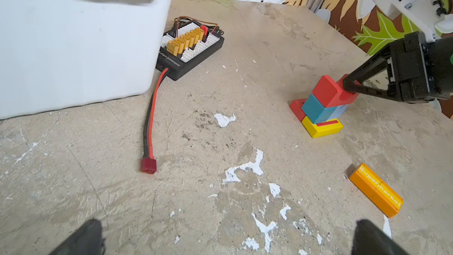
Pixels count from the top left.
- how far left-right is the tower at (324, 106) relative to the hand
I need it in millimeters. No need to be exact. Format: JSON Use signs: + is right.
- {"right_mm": 132}
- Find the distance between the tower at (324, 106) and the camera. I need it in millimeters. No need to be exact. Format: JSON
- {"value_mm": 337}
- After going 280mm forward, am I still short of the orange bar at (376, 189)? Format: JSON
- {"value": false}
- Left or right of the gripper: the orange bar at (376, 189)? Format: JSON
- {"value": "right"}
